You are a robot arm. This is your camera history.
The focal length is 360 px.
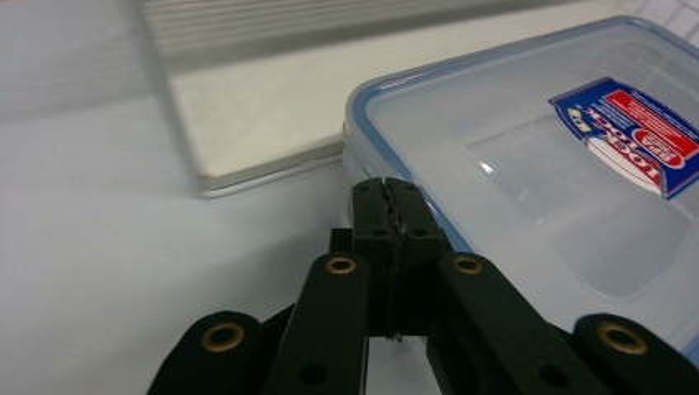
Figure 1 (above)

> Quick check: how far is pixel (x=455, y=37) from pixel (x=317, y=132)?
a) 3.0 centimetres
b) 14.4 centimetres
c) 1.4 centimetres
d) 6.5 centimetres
b) 14.4 centimetres
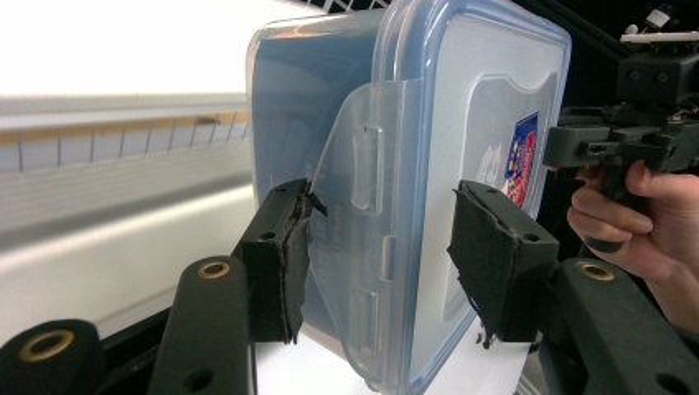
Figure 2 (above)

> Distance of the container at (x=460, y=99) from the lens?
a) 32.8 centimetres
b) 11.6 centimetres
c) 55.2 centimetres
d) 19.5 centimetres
b) 11.6 centimetres
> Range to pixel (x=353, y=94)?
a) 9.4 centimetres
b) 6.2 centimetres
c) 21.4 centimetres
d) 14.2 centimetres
a) 9.4 centimetres
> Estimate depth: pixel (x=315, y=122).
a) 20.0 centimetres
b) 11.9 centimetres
b) 11.9 centimetres
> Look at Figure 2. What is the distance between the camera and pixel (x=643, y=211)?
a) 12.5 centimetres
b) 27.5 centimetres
b) 27.5 centimetres
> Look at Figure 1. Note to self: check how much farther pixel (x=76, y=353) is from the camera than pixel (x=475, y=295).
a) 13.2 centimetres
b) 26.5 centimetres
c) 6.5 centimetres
c) 6.5 centimetres
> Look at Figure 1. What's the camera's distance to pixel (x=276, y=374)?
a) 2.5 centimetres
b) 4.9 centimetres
b) 4.9 centimetres
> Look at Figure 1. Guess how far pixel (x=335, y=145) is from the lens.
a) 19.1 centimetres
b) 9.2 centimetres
a) 19.1 centimetres
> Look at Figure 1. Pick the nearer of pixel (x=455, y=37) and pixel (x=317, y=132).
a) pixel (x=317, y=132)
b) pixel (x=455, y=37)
a) pixel (x=317, y=132)
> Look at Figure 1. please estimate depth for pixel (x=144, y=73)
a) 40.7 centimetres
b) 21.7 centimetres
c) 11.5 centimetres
b) 21.7 centimetres
